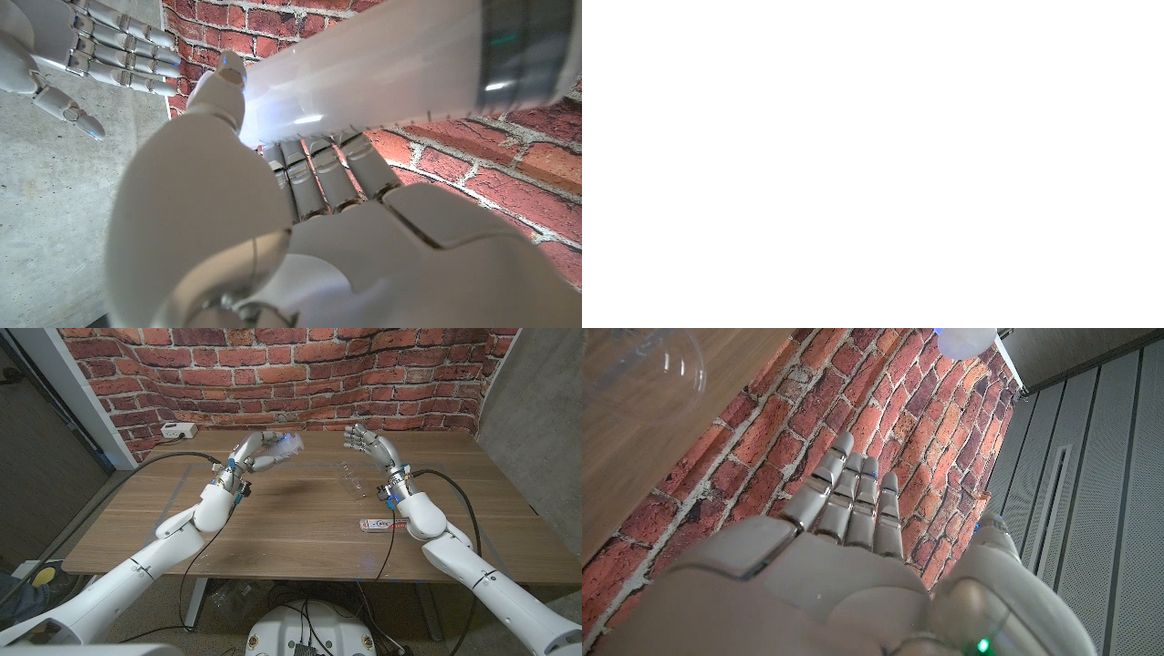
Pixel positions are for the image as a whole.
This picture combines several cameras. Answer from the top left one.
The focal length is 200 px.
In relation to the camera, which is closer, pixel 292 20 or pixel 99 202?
pixel 292 20

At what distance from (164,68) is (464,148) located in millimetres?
531

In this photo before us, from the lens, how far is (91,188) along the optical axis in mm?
820

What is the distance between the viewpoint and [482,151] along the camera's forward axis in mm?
386

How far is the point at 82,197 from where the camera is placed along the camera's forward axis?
80.8 centimetres

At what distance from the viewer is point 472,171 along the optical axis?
39.5cm

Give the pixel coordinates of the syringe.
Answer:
[364, 77]

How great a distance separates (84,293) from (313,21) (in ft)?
4.777

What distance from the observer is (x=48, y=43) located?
0.218m

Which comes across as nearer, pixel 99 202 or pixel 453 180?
pixel 453 180

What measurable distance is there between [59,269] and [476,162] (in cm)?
144.0

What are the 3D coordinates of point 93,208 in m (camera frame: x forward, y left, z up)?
(0.857, 0.814, -0.151)

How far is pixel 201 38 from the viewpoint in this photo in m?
0.822

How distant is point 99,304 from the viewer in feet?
3.453

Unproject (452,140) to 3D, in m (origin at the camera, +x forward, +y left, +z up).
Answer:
(0.408, -0.334, 0.055)

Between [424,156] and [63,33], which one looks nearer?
[63,33]

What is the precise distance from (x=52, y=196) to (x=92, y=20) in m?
0.825

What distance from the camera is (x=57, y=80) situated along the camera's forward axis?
0.618m
